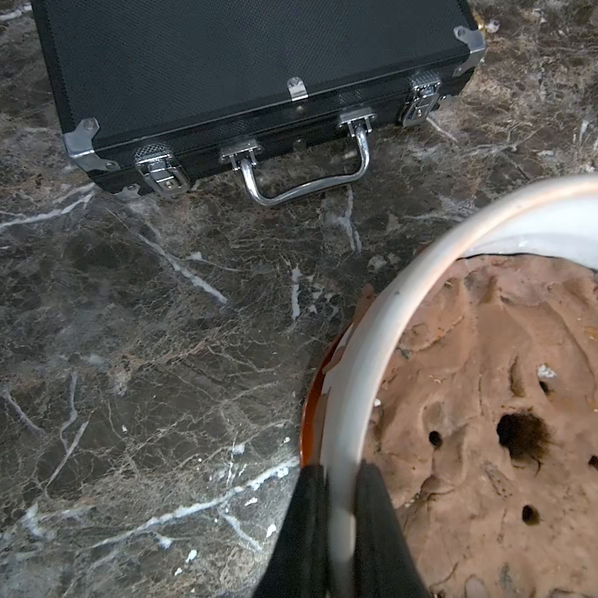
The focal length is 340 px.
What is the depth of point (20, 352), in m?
0.238
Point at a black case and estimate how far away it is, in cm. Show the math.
Pixel: (254, 57)
Opposite edges: (55, 102), (440, 102)
Span in pixels = 440 - 55 = 385 px
Real span ≈ 26.9 cm
Depth = focal length * real span / span in pixels = 340 * 26.9 / 385 = 23.8 cm
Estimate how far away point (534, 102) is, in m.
0.316
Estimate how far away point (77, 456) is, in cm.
23.0
